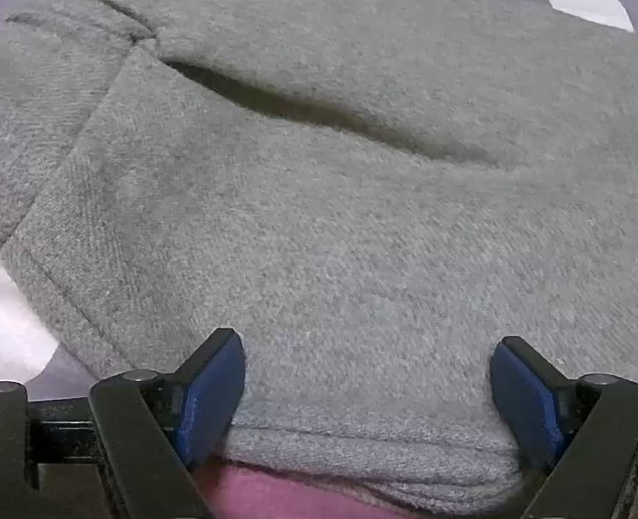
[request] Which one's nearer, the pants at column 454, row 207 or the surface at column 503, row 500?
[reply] surface at column 503, row 500
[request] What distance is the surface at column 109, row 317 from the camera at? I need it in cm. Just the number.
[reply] 14.5
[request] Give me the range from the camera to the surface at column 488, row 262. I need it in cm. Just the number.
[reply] 17.2
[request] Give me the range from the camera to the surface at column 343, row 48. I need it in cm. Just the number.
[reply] 21.1
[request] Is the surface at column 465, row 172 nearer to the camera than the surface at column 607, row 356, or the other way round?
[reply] surface at column 607, row 356
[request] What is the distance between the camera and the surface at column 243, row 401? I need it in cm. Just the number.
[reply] 13.9
